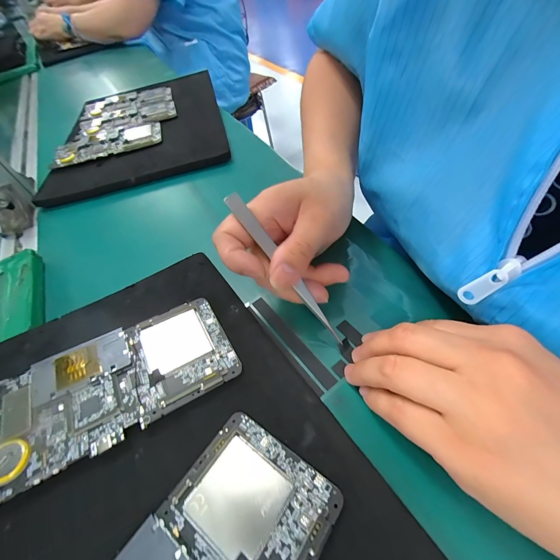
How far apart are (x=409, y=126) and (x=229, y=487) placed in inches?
9.89

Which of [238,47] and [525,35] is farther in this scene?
[238,47]

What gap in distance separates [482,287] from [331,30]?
0.273 metres

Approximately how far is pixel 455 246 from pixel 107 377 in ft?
0.769

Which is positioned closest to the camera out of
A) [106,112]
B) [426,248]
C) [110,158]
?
[426,248]

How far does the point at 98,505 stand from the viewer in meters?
0.151

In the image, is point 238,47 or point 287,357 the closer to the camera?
point 287,357

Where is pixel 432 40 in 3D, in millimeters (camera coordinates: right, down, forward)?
(92, -144, 175)

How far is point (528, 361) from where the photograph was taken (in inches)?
4.80

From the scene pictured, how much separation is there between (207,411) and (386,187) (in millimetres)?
209

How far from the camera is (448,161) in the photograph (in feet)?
0.618

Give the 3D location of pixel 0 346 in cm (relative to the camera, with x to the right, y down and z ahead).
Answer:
(-20.2, 4.8, 21.0)

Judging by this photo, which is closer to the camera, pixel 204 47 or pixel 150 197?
pixel 150 197

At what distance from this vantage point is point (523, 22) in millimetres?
145

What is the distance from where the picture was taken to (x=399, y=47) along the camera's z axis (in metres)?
0.186

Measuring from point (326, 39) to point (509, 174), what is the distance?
9.58 inches

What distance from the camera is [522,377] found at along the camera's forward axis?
0.388ft

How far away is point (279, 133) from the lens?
164.1 centimetres

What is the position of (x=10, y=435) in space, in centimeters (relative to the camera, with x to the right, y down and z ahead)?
(-15.0, 8.6, 16.2)

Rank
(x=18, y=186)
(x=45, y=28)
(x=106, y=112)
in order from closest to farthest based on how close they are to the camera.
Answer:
(x=18, y=186), (x=106, y=112), (x=45, y=28)

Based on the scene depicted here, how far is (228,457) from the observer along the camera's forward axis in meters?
0.157

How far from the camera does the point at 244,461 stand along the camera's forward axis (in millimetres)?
156

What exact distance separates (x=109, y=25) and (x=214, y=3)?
0.971 ft
